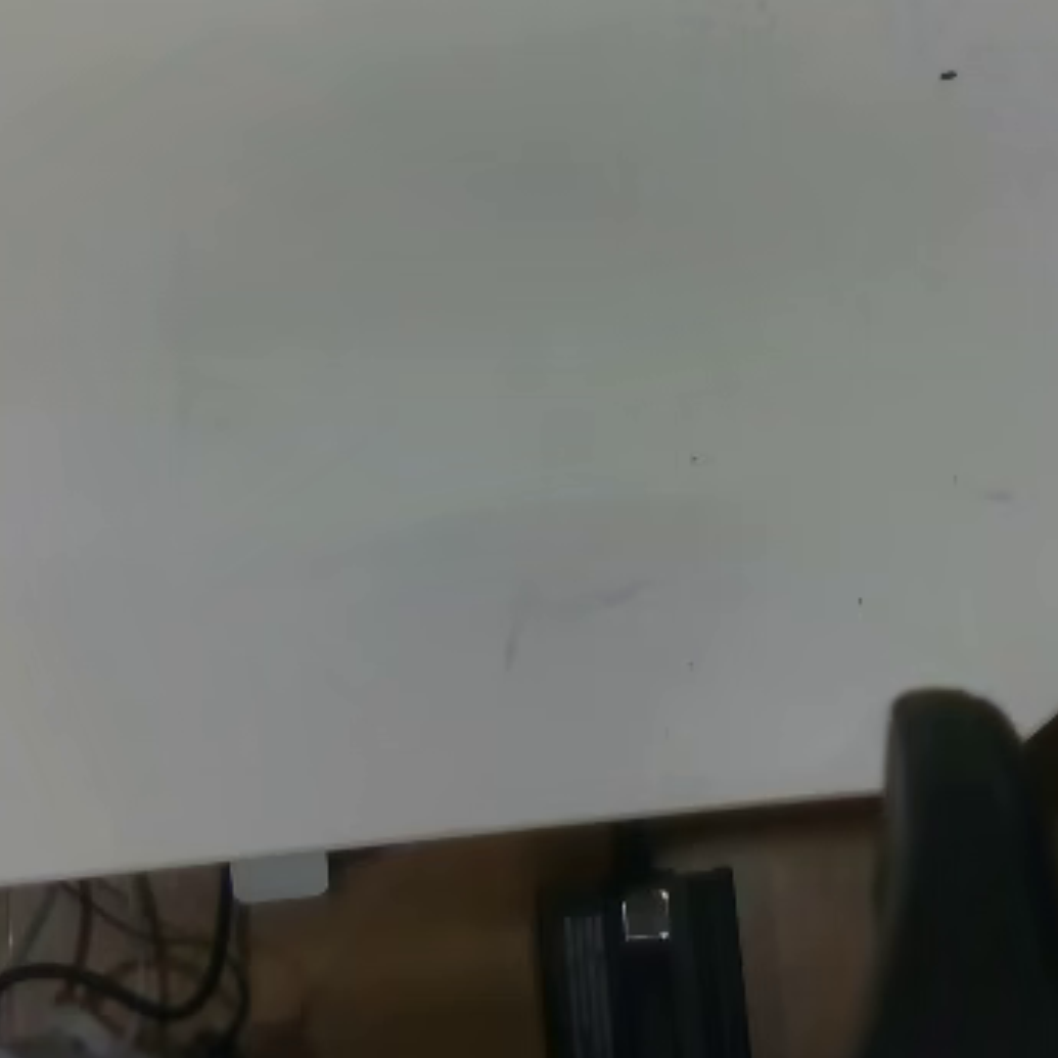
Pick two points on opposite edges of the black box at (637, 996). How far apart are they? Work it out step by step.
Physical span ≈ 12.8 cm
Edges: (545, 1003), (744, 989)
Span in pixels = √((744 - 545)² + (1003 - 989)²) = 199 px
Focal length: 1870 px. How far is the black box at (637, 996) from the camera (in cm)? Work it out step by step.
Depth = focal length × physical span / span in pixels = 1870 × 12.8 / 199 = 120.3 cm
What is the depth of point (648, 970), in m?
1.21
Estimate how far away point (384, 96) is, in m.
0.43
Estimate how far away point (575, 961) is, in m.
1.21
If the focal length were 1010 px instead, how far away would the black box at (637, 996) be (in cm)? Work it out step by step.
Depth = focal length × physical span / span in pixels = 1010 × 12.8 / 199 = 65.0 cm
